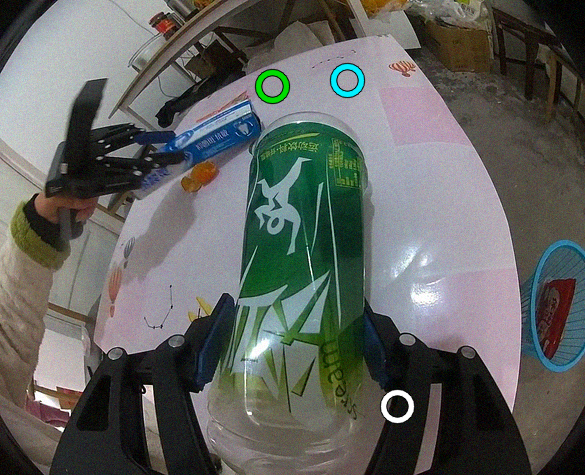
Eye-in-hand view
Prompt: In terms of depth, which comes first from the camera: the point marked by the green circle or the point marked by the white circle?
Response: the point marked by the white circle

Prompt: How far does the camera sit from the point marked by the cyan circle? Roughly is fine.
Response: 22 centimetres

